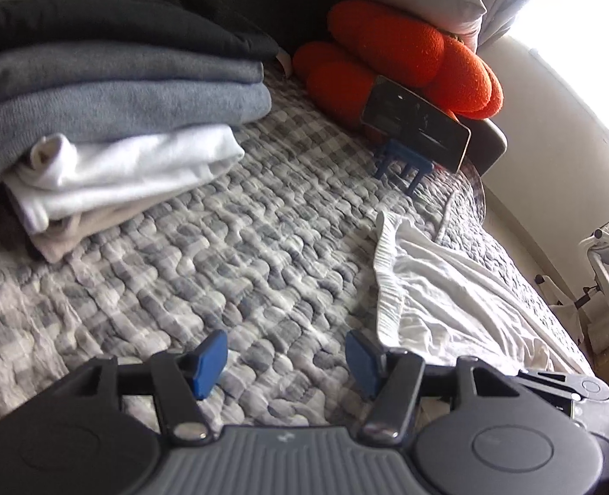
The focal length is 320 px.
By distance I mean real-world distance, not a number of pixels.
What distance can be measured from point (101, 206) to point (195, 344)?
0.10 m

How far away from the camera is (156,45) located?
0.15 metres

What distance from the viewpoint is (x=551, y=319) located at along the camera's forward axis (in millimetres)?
447

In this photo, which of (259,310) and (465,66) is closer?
(259,310)

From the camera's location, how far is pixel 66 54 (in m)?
0.11

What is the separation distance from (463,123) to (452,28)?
0.986 ft

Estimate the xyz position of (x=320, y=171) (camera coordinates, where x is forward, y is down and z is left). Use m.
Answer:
(0.369, -0.088, -0.020)

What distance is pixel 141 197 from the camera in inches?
7.51

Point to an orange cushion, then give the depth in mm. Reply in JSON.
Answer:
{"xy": [399, 50], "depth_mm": 401}

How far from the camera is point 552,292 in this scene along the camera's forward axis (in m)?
1.60

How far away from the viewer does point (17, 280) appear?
5.48 inches

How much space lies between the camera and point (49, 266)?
6.32 inches

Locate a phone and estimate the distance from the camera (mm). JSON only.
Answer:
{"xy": [415, 128], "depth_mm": 401}

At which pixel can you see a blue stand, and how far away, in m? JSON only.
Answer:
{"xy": [405, 153], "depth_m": 0.397}

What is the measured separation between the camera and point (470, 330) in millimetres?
283

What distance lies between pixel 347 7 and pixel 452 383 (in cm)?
57.1

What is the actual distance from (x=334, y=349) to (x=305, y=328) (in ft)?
0.09

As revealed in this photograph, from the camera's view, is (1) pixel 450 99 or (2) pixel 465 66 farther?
(1) pixel 450 99

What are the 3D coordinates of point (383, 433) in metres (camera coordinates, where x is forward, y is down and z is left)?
(0.059, 0.039, -0.017)

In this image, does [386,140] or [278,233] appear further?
[386,140]
